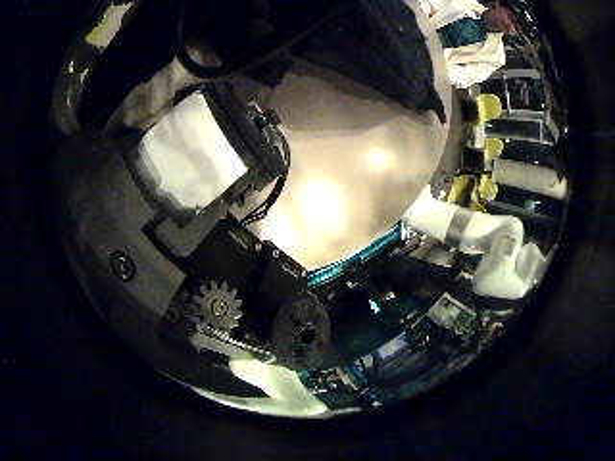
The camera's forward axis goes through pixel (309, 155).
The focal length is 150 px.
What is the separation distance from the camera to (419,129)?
8.90 inches

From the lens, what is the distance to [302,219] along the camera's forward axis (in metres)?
0.170

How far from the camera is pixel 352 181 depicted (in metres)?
0.187

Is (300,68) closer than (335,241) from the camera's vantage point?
Yes

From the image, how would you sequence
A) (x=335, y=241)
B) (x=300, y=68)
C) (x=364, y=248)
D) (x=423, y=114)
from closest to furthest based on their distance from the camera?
(x=300, y=68) → (x=335, y=241) → (x=423, y=114) → (x=364, y=248)

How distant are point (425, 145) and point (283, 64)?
0.927 feet

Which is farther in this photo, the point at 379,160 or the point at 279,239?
the point at 379,160

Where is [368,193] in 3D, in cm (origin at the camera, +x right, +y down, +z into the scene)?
(8.4, 5.4, 19.7)

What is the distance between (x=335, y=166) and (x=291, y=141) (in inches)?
2.46

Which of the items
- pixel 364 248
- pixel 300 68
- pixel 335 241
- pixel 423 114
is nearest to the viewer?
pixel 300 68

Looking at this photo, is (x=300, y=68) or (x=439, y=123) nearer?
(x=300, y=68)

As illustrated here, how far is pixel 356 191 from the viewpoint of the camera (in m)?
0.191

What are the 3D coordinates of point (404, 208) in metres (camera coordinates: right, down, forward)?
(0.175, 0.098, 0.229)

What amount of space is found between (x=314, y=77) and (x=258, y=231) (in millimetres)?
194

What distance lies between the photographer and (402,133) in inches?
8.31

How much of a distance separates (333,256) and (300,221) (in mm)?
87

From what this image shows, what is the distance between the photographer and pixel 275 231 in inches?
6.34

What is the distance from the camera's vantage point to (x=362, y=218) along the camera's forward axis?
199mm

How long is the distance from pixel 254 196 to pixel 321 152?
0.092 metres

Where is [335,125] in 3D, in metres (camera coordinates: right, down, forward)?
(0.031, -0.036, 0.174)

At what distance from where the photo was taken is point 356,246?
201mm

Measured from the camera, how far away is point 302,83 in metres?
0.157

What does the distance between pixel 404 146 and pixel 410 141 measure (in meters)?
0.019
